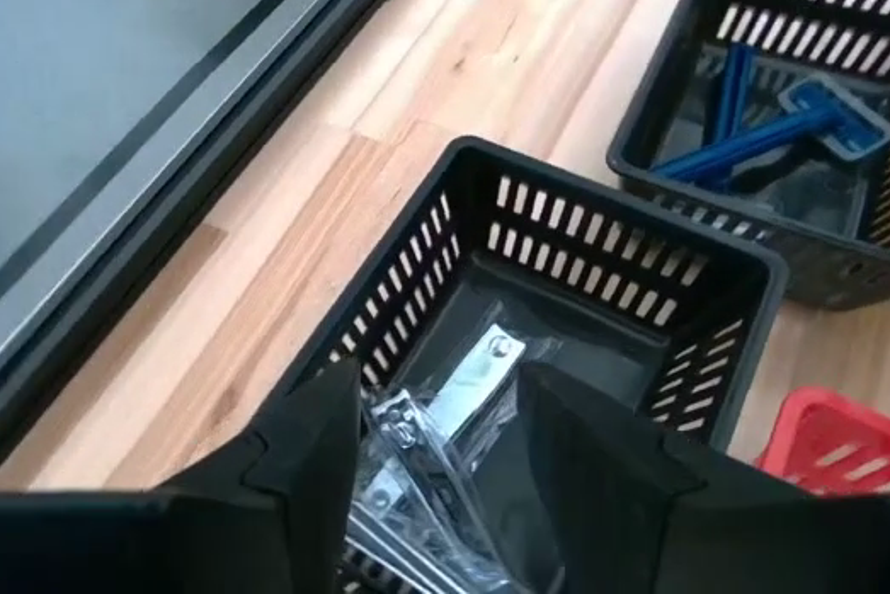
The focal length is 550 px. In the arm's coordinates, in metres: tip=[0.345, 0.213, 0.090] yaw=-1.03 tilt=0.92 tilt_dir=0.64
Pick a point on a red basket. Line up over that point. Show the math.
Red basket: pixel (843, 451)
Spot straight below the gripper: (457, 494)
Gap right in the picture: about 0.104 m
Gap up in the picture: about 0.000 m
Picture right, in the arm's axes = (cos(yaw), sin(yaw)) = (cos(-1.03), sin(-1.03)) = (0.515, -0.857)
Picture up, in the arm's axes = (-sin(yaw), cos(yaw)) = (0.857, 0.515)
Move = gap right * picture right + gap up * picture up = 0.104 * (0.515, -0.857) + 0.000 * (0.857, 0.515) = (0.054, -0.089) m
New position = tip + move = (0.345, 0.213) + (0.054, -0.089) = (0.399, 0.124) m
Distance to move = sqrt(0.054^2 + (-0.089)^2) = 0.104 m
Already lined up (within 0.02 m)? 0.104 >= 0.02, so no
